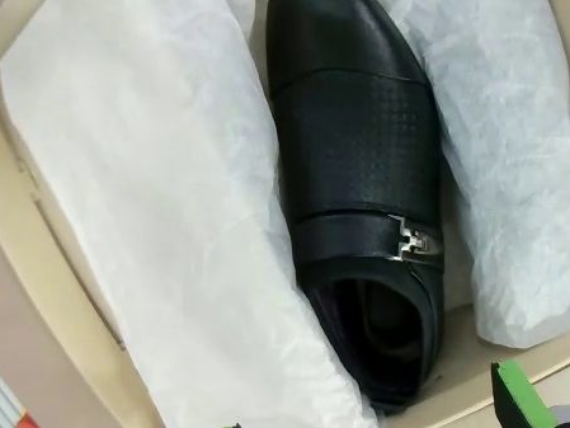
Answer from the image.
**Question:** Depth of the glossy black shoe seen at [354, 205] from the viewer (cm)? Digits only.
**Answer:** 24.2

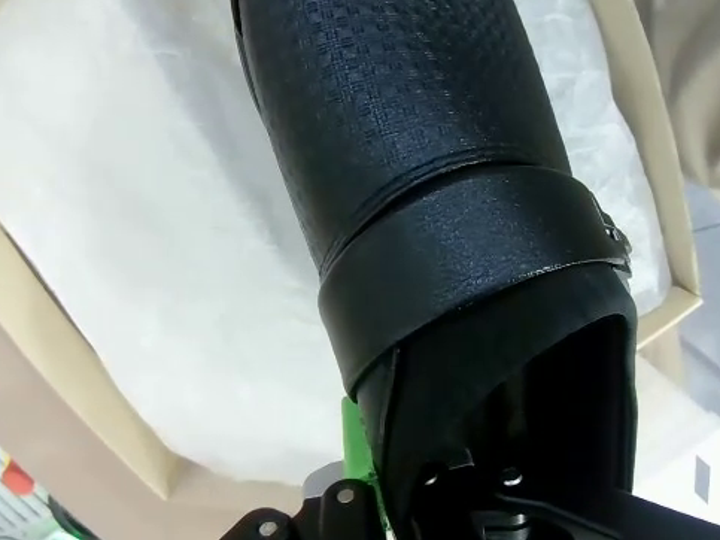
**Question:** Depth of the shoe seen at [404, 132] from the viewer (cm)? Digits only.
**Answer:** 10.2

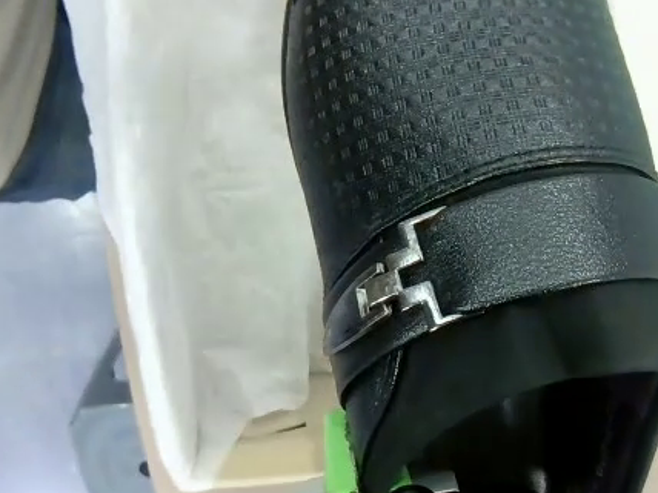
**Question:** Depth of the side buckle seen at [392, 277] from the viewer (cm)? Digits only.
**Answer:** 11.0

